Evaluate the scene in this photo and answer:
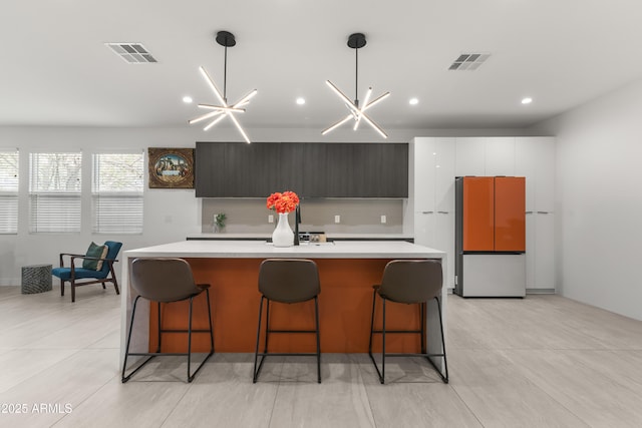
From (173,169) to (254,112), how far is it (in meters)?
1.97

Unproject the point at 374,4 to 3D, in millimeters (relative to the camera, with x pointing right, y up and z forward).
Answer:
(410, 1600, 2498)

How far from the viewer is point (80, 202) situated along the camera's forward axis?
5.94 metres

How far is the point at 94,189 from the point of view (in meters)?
5.92

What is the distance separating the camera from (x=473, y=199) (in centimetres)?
499

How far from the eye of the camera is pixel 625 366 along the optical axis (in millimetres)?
2674

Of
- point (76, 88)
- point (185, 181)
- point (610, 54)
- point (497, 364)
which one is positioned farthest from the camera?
point (185, 181)

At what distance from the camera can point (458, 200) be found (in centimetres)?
518

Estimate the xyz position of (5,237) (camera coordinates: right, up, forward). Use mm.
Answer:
(-5660, -414, 5871)

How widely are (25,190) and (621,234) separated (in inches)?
366

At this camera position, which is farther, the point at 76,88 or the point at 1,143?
the point at 1,143

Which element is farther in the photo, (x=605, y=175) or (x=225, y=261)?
(x=605, y=175)

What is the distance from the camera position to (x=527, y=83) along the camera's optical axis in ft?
13.1

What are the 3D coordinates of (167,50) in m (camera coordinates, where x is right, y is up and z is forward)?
(-1.51, 1.61, 3.22)

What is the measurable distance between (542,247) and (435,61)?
12.0ft

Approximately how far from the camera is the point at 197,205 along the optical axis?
5934 millimetres

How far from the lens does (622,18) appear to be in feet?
8.71

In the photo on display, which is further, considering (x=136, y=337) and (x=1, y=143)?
(x=1, y=143)

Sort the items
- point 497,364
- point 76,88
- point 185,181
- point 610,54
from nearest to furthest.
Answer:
point 497,364 < point 610,54 < point 76,88 < point 185,181

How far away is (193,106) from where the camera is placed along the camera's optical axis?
484cm

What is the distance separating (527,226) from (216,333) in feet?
16.1

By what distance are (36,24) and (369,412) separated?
4016 mm

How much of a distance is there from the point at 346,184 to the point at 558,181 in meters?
3.36
